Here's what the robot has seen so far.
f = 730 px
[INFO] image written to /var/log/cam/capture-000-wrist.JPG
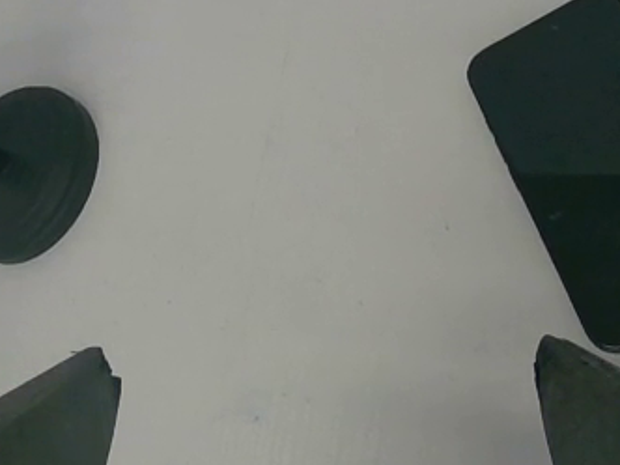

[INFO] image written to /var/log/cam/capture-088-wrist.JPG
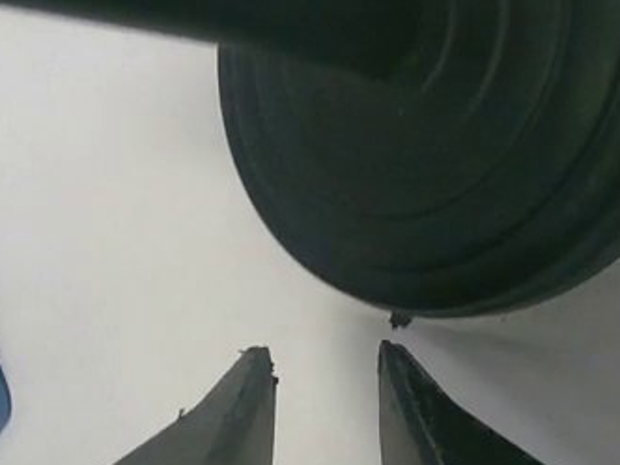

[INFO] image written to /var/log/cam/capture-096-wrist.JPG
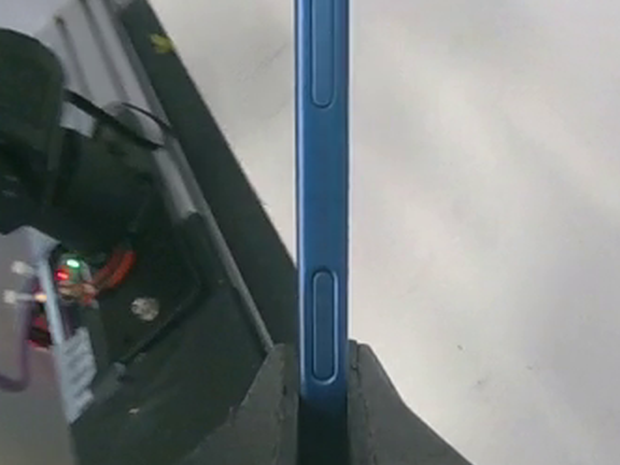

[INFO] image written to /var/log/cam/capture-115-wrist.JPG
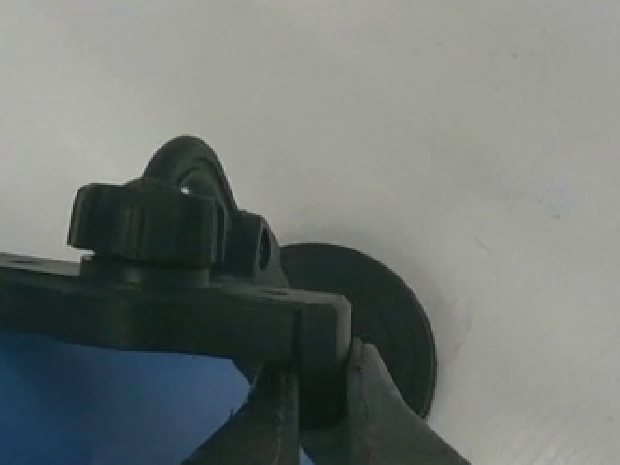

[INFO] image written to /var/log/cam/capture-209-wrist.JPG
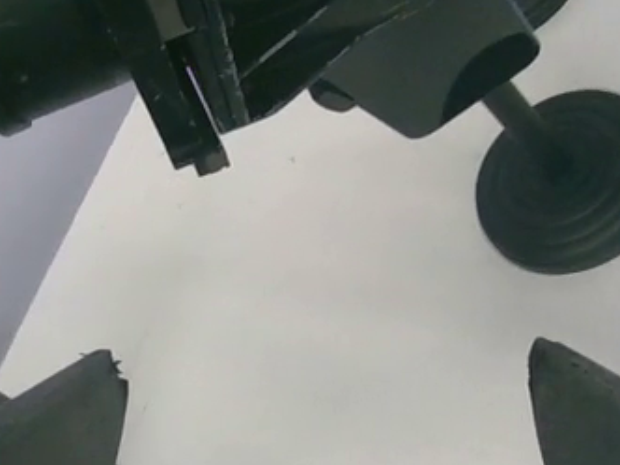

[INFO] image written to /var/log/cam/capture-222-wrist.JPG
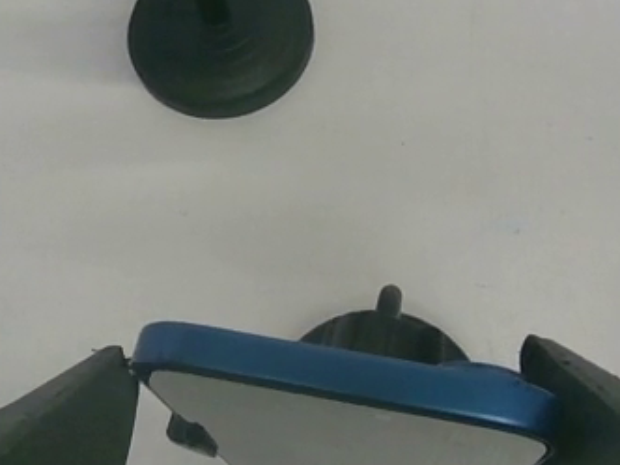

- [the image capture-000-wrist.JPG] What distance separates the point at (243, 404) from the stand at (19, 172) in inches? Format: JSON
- {"answer_in": 8.1}
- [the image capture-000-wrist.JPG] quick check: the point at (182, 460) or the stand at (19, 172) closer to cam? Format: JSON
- {"answer": "point at (182, 460)"}
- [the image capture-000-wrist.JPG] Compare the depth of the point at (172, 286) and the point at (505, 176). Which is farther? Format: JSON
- {"answer": "point at (172, 286)"}
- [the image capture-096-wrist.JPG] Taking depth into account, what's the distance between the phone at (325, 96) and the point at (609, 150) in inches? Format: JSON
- {"answer_in": 9.0}
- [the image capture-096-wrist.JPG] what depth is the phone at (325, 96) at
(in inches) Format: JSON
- {"answer_in": 4.2}
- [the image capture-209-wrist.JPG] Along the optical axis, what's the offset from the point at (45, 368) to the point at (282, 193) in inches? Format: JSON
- {"answer_in": -3.8}
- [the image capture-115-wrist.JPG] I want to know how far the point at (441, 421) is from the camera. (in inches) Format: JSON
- {"answer_in": 12.4}
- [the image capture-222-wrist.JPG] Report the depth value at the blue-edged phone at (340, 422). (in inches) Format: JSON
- {"answer_in": 5.7}
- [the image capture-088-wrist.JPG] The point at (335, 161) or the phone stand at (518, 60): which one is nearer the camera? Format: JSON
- {"answer": "phone stand at (518, 60)"}
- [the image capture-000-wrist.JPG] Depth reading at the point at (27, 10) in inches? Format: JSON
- {"answer_in": 20.2}
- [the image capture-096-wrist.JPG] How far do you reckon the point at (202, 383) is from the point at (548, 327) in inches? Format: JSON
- {"answer_in": 6.9}
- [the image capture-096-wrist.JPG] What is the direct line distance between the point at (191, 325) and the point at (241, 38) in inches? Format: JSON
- {"answer_in": 8.3}
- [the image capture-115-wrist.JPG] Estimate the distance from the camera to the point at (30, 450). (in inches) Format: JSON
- {"answer_in": 5.0}
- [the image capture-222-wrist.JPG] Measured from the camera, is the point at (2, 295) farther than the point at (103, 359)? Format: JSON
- {"answer": true}
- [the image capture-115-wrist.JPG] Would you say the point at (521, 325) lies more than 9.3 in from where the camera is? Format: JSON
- {"answer": true}
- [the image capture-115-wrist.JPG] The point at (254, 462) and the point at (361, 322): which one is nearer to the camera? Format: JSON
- {"answer": "point at (254, 462)"}
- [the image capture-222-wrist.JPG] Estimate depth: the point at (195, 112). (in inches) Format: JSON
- {"answer_in": 17.0}
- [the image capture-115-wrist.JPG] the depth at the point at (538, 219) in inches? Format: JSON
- {"answer_in": 13.0}
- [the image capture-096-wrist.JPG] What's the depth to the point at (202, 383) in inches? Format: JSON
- {"answer_in": 14.4}
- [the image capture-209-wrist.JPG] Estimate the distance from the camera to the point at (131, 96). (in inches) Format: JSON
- {"answer_in": 35.1}
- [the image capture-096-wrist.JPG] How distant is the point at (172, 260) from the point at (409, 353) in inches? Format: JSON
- {"answer_in": 6.5}
